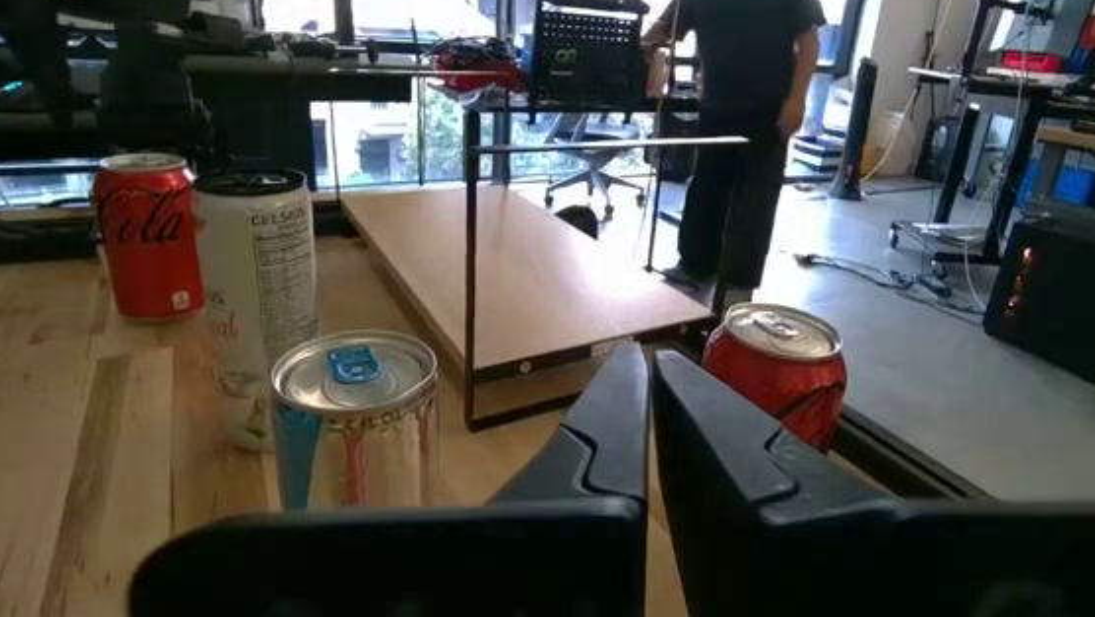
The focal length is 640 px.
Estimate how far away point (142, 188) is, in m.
0.46
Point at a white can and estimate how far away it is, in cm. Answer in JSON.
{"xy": [251, 204], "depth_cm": 31.2}
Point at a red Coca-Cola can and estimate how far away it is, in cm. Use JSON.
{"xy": [142, 190], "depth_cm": 45.9}
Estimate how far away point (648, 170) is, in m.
4.01
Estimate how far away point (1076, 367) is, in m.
2.40
